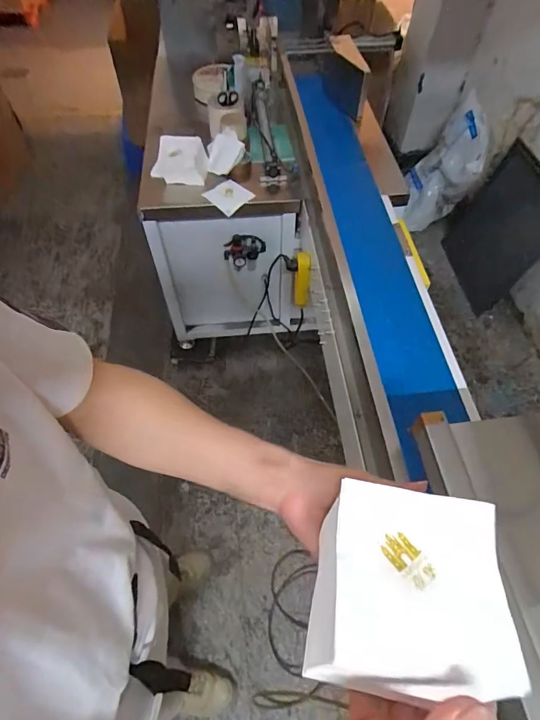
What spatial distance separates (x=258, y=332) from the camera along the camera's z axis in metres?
1.711

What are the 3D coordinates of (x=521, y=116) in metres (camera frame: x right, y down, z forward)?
(1.066, -1.033, 1.762)

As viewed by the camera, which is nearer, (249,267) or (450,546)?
(450,546)

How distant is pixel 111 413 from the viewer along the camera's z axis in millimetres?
424

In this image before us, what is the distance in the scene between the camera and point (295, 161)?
1.318 meters

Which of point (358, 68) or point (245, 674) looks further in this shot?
point (358, 68)

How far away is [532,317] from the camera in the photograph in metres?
1.720

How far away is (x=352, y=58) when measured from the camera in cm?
142.3

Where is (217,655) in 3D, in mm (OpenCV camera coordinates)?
(-156, 873, 1225)

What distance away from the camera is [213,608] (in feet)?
4.256

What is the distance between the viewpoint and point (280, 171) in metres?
1.257

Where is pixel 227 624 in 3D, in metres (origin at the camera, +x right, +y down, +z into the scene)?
(-0.129, 0.812, 1.276)

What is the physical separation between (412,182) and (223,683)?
6.742ft

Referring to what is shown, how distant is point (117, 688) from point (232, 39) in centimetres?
201.9

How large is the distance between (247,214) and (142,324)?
1.151 meters

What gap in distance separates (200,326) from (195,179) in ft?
1.971

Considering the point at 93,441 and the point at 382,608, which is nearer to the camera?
the point at 382,608

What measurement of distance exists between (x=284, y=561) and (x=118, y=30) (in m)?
2.518

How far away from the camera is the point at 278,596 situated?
130.2 centimetres

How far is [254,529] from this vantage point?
4.715 ft

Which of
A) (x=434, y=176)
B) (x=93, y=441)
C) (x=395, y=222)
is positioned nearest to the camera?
(x=93, y=441)

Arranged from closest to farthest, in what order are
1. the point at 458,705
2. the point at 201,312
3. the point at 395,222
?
the point at 458,705
the point at 395,222
the point at 201,312

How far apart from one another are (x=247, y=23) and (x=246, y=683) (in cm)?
215.2
